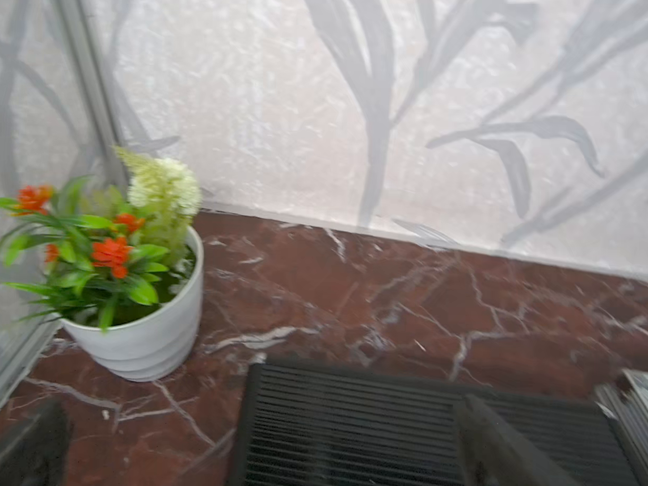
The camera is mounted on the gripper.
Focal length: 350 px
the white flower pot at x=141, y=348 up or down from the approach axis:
down
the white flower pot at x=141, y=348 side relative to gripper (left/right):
left
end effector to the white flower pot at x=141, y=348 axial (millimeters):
149
